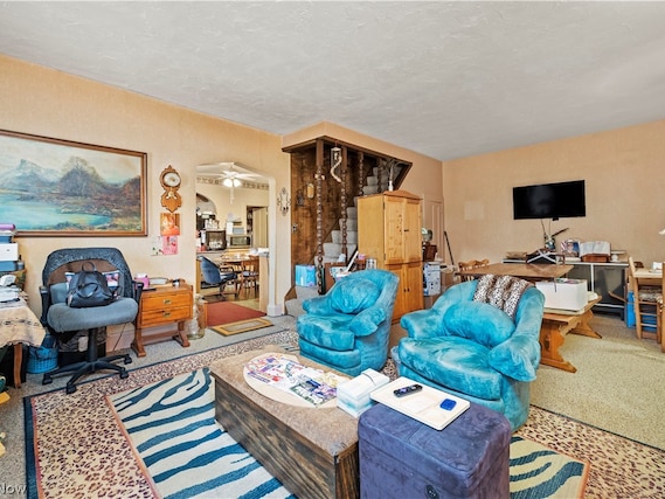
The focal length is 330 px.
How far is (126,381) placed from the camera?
110 inches

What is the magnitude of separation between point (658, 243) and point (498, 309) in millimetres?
4530

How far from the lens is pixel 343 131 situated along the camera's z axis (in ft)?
15.8

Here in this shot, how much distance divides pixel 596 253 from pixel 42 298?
6976 mm

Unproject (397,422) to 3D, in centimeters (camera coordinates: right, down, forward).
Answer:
(25, 65, 123)

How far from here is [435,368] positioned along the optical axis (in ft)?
6.74

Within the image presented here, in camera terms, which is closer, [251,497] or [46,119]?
[251,497]

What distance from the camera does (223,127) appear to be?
4460 mm

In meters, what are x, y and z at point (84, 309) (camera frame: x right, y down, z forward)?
(-2.09, 0.50, 2.74)

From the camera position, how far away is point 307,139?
187 inches

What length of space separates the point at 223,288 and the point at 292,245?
8.91 ft

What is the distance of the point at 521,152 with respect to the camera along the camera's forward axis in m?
6.11

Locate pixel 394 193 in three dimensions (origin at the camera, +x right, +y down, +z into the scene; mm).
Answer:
(844, -767, 4462)

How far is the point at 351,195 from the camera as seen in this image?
646 centimetres

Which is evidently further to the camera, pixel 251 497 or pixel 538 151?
pixel 538 151

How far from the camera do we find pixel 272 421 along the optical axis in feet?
5.19

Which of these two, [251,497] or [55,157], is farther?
[55,157]

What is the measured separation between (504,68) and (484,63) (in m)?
0.26

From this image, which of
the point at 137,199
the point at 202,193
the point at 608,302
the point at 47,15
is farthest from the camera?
the point at 202,193

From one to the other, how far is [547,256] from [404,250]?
1915 millimetres

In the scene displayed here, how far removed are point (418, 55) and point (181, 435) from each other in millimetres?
3513

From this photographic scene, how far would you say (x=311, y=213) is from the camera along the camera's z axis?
556 centimetres

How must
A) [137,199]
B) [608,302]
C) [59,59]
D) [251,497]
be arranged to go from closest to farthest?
[251,497] < [59,59] < [137,199] < [608,302]
